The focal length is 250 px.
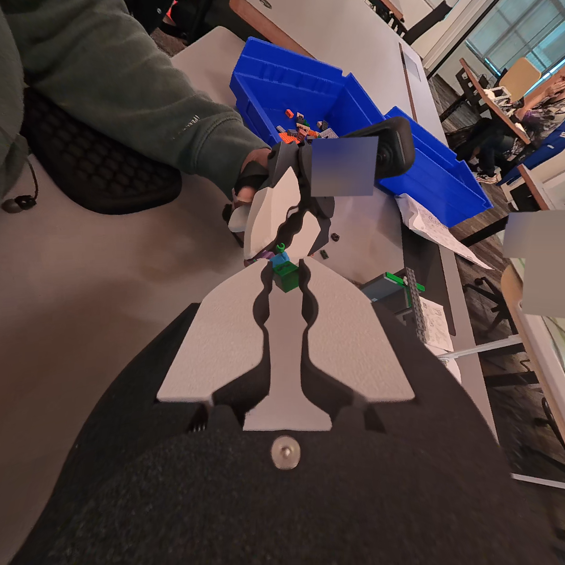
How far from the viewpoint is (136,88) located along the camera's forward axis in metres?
0.258

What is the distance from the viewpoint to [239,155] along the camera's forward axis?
0.263 metres

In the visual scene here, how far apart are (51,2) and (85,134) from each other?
104mm

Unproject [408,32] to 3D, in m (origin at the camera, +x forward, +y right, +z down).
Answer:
(2.460, 1.289, -2.569)

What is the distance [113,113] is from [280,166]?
0.709 feet

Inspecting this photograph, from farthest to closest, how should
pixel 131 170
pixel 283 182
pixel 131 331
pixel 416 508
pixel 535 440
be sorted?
1. pixel 535 440
2. pixel 131 170
3. pixel 131 331
4. pixel 283 182
5. pixel 416 508

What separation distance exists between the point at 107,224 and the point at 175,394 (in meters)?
0.272

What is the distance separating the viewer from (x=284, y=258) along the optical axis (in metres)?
0.148

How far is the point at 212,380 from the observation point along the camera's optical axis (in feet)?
0.223

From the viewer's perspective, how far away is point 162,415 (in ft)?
0.199

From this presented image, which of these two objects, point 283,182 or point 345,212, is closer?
point 283,182

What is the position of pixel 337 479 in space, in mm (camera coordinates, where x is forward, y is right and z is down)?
(47, 10, 36)

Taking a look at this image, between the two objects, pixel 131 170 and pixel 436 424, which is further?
pixel 131 170

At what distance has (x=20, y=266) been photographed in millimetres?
218

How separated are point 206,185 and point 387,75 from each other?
0.964m

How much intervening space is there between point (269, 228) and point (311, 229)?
0.203ft

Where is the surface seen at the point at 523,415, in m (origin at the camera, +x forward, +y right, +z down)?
(1.775, 1.715, 0.936)

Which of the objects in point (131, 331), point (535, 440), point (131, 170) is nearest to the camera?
point (131, 331)

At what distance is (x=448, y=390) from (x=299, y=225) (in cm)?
16.3

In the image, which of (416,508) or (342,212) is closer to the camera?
(416,508)

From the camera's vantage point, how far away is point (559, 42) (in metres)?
4.204

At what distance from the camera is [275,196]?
18.0 cm

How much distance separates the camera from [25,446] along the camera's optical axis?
180 mm
